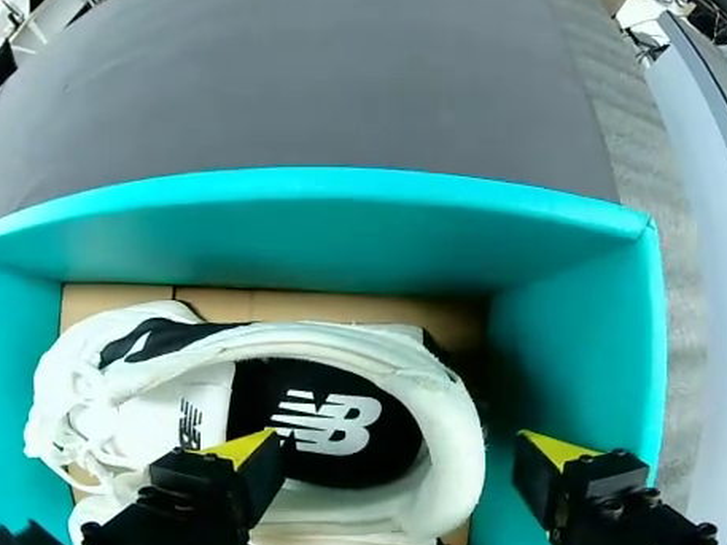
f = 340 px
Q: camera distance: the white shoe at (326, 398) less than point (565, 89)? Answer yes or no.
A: yes
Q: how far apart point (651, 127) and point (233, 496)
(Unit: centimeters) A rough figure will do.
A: 44
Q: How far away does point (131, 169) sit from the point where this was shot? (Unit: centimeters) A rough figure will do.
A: 24
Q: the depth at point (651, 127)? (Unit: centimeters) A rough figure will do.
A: 24
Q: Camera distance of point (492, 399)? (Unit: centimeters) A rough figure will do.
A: 17
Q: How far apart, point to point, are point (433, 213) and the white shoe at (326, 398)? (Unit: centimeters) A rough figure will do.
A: 10
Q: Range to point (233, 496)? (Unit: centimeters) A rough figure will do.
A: 6
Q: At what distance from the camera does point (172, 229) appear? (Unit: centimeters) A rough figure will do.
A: 9
